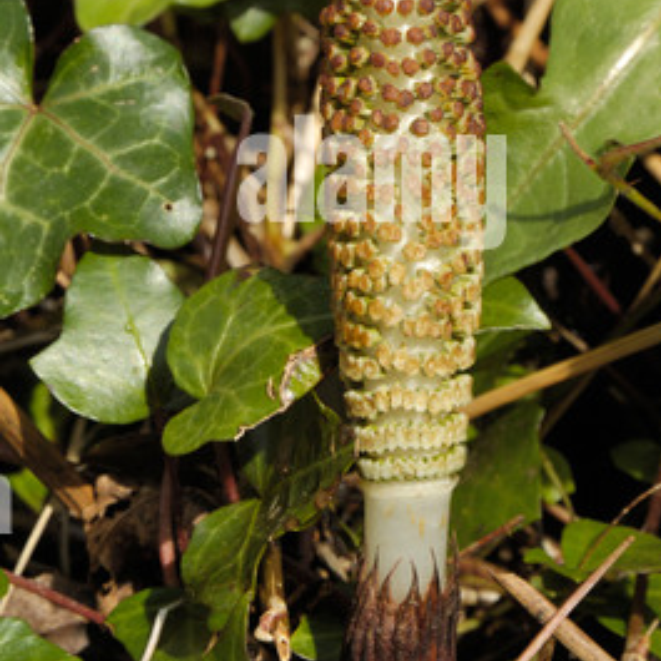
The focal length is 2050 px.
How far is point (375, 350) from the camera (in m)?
0.186
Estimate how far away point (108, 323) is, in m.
0.221
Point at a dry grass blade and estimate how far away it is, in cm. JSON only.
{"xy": [579, 365], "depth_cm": 23.4}
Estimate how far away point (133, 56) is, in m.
0.228
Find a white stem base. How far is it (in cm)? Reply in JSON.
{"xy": [407, 532], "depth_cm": 19.2}
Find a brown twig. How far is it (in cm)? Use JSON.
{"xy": [582, 647], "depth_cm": 21.9}
